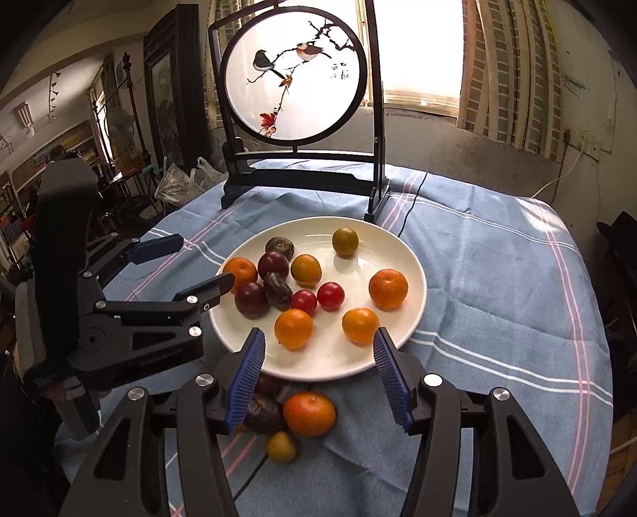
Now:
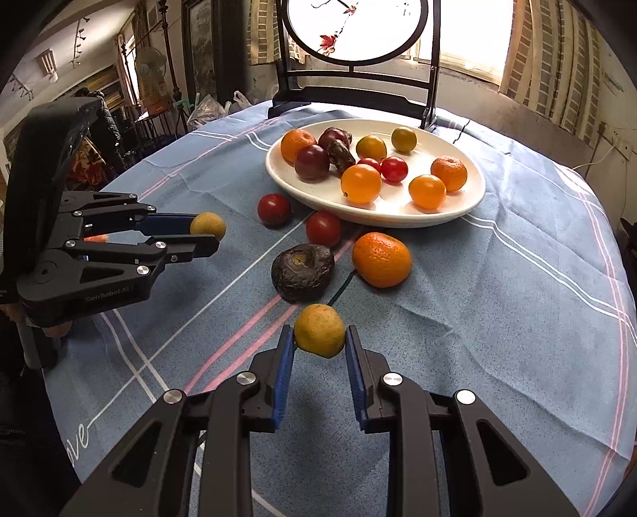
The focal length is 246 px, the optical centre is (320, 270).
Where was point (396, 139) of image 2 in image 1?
[337, 244]
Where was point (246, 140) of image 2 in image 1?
[197, 252]
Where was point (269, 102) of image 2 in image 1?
[221, 188]
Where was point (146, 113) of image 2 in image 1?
[120, 174]
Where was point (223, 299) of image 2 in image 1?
hidden
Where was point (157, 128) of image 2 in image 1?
[132, 188]
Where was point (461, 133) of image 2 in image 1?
[416, 198]
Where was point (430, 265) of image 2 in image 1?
[358, 404]
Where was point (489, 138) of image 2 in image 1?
[447, 194]
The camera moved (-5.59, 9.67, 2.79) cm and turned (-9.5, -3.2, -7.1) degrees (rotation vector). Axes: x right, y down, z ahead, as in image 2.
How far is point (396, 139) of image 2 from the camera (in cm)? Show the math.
Match in image 1: (337, 244)
Lens distortion: too large to triangulate
Depth ≈ 29.5 cm
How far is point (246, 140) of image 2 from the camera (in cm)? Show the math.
Match in image 1: (197, 252)
Lens distortion: too large to triangulate
Depth ≈ 34.9 cm
